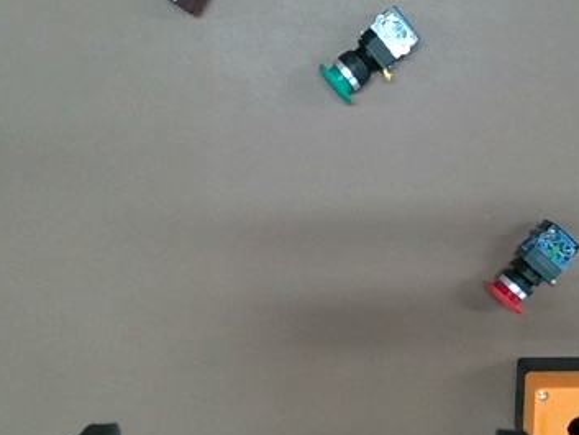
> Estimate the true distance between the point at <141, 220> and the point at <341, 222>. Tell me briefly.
Best guess: 174 millimeters.
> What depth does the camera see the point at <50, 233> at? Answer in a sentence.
It's about 580 millimeters away.
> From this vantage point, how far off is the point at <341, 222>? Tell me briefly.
Maybe 547 millimeters.
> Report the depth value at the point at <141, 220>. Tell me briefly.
568 millimeters, roughly.
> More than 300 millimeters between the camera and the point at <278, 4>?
yes
